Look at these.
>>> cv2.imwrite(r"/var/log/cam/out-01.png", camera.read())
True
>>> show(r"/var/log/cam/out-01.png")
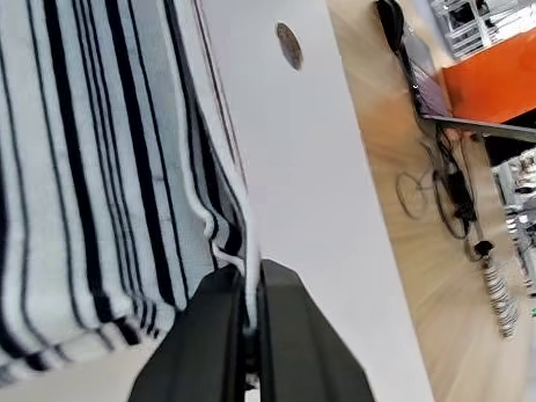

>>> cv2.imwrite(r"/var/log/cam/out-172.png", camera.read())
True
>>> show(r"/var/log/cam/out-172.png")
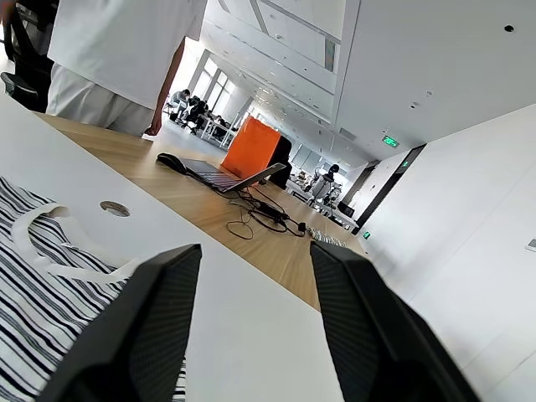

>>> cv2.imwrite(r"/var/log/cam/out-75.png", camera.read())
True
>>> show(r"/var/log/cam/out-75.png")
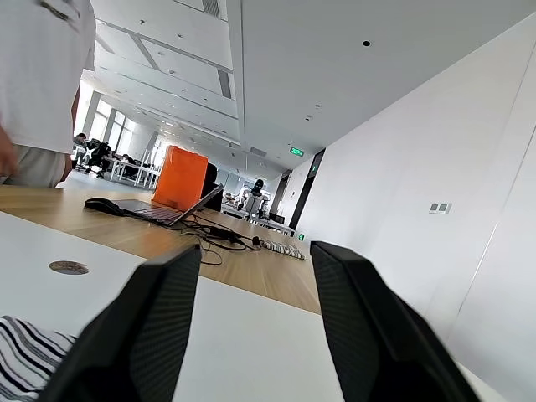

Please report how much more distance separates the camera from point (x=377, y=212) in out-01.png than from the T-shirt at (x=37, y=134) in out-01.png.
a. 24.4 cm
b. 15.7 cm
a
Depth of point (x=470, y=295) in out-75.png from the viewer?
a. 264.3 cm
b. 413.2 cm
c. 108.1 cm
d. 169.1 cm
c
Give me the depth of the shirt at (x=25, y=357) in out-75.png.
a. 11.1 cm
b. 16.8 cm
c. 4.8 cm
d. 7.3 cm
b
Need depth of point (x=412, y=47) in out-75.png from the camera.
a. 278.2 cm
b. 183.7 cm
b
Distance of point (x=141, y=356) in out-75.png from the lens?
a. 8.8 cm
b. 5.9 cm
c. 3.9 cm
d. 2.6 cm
b
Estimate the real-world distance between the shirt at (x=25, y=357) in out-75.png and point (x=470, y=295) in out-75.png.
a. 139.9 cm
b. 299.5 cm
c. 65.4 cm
a
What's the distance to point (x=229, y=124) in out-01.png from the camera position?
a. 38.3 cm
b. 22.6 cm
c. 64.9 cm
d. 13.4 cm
b
